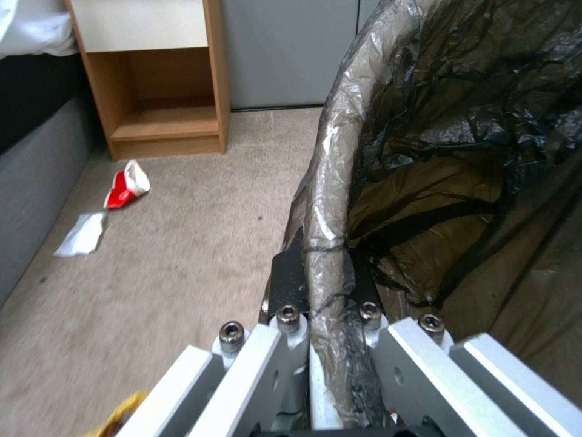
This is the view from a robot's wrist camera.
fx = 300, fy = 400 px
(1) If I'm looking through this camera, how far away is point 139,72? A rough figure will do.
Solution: About 117 cm
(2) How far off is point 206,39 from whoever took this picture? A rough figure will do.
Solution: About 89 cm
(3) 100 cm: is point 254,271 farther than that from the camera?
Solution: No
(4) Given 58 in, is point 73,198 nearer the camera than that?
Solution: Yes
